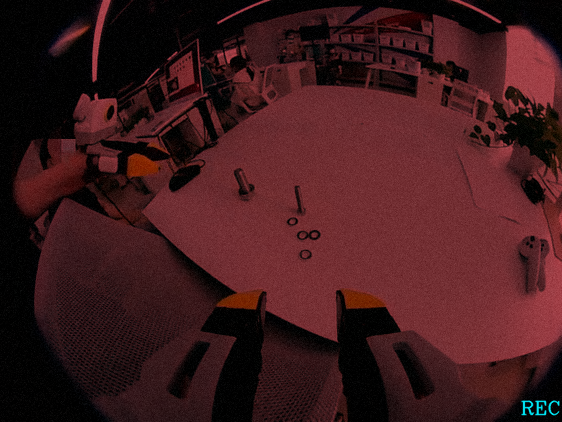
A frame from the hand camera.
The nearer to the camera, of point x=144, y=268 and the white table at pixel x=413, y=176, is point x=144, y=268.
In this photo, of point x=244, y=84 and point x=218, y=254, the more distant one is point x=244, y=84.
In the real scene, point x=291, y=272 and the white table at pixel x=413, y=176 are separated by 330 mm, point to point.
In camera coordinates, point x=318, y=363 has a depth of 171 mm.
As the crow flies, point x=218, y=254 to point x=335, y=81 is 4714 mm.
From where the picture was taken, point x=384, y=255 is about 252 mm away.
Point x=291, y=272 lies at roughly 262 mm from the camera.
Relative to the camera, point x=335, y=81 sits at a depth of 3615 mm.
